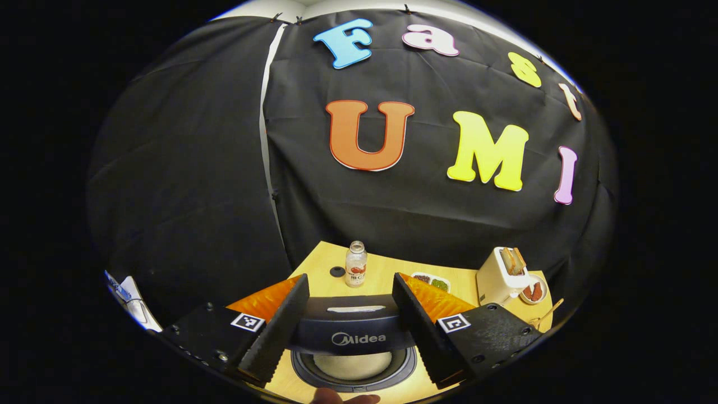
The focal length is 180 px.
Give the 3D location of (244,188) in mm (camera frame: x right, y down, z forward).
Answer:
(-455, -71, 608)

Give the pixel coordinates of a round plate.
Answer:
[534, 291]

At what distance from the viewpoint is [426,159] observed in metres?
0.57

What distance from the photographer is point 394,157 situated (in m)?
0.60

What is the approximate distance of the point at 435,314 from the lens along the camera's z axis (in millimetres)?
78

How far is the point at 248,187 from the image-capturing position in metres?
0.62

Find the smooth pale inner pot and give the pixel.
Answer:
(352, 364)

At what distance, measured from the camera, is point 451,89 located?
44.0cm

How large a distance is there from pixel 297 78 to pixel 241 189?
1.867ft

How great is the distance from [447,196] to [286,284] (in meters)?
0.60

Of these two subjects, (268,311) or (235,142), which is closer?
(268,311)

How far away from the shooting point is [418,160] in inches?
22.69

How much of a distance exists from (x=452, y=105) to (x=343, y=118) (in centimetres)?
40.5

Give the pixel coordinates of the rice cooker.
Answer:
(350, 337)

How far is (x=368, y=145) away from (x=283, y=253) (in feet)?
2.40

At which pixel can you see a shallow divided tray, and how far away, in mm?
[431,279], 510 mm

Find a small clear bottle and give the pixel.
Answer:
(355,264)

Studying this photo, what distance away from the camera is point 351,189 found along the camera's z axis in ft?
2.19

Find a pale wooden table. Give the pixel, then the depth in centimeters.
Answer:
(387,269), 57.2 centimeters

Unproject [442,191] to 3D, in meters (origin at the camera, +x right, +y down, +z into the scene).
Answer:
(0.300, -0.053, 0.581)

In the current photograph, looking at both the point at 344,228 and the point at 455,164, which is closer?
the point at 455,164

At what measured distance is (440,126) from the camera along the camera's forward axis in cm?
51.4
